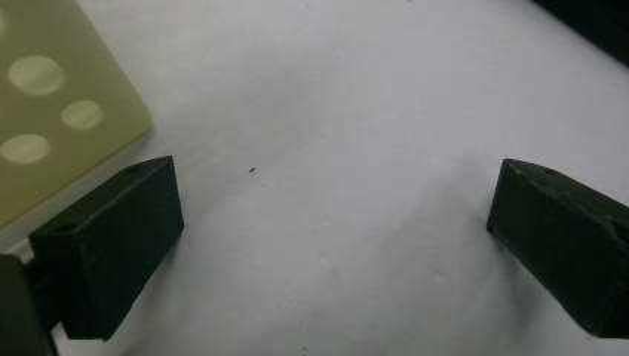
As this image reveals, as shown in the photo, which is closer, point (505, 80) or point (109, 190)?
point (109, 190)

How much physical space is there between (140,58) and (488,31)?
14.0 cm

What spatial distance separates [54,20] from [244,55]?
0.064 meters

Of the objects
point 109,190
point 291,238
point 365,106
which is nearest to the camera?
point 109,190

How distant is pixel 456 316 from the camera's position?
8.7 centimetres

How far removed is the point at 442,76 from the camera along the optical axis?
0.400 ft

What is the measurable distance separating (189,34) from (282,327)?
0.113m

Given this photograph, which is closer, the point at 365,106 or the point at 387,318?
the point at 387,318

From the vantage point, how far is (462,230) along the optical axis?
0.097m

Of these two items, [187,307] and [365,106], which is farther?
[365,106]

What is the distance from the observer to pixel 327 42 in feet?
0.417

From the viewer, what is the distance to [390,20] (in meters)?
0.133

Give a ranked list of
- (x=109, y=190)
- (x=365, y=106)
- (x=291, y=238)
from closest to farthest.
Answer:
(x=109, y=190) < (x=291, y=238) < (x=365, y=106)

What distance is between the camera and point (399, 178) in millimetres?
103

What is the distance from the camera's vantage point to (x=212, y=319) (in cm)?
8.5

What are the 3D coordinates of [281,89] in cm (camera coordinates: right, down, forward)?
(-1.2, -3.2, 11.7)

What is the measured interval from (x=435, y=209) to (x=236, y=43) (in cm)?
9.6

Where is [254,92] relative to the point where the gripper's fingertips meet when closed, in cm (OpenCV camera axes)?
(-3.2, -3.3, 0.4)

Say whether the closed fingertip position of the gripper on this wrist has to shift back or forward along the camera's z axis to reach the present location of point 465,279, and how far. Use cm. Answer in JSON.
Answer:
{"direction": "back", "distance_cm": 2.1}

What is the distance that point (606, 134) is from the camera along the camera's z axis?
0.113 m

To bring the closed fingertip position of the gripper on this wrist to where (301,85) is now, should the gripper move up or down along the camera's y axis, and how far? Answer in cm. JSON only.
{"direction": "up", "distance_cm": 3.6}

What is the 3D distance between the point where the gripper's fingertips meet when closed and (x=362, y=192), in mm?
12

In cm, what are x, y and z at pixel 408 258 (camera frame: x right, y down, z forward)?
(2.7, 2.3, 9.3)

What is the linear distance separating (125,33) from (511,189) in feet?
0.475

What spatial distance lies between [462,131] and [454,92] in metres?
0.017

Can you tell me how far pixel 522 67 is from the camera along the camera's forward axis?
0.412ft

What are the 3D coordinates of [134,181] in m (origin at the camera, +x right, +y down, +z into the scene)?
(-0.039, 0.001, 0.070)
